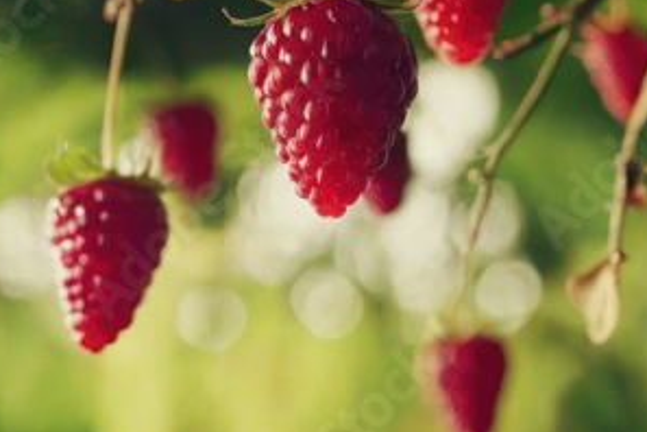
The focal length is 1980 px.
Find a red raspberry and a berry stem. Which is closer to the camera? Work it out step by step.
Red raspberry: at (332, 94), depth ≈ 21.0 cm
Berry stem: at (504, 147), depth ≈ 24.7 cm
Comparison: 21.0 < 24.7
Closer to the camera: red raspberry
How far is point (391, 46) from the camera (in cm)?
20.9
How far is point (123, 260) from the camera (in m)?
0.266
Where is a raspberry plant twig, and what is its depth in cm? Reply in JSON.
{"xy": [630, 169], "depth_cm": 24.2}
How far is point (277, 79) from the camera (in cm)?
21.2
